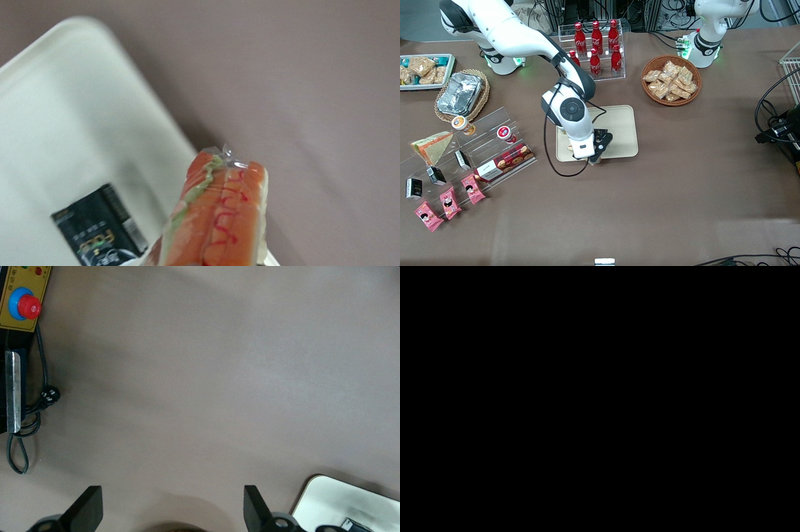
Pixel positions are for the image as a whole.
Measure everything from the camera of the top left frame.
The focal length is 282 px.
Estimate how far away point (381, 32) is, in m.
0.27
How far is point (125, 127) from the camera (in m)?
0.27
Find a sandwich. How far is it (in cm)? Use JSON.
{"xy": [223, 218], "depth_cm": 11.6}
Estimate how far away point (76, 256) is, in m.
0.25
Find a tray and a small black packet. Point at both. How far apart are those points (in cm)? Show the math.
Tray: at (73, 123), depth: about 27.2 cm
Small black packet: at (95, 233), depth: about 24.7 cm
Gap across the image: about 10.6 cm
Depth gap = 27.2 - 24.7 = 2.5 cm
Total distance = sqrt(gap across the image^2 + depth gap^2) = sqrt(10.6^2 + 2.5^2) = 10.9 cm
